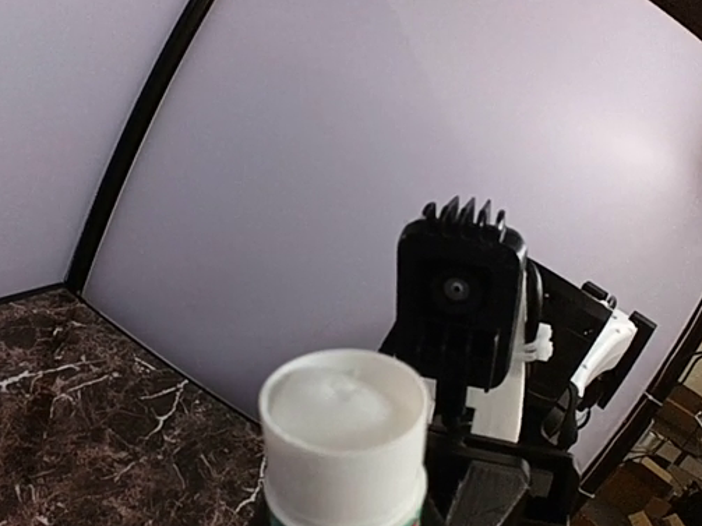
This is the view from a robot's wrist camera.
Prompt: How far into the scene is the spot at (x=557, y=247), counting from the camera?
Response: About 69.5 cm.

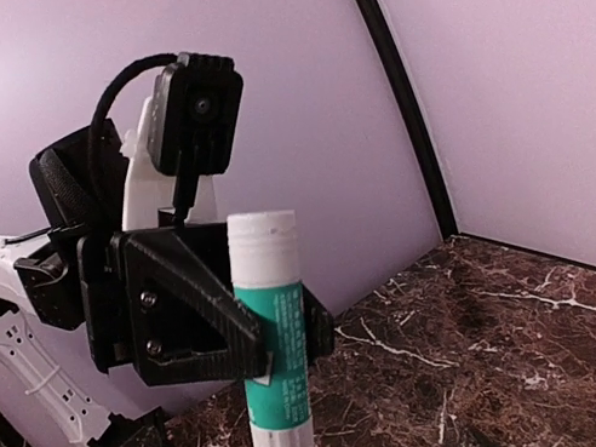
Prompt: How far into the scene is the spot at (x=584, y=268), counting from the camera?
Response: About 56.3 cm.

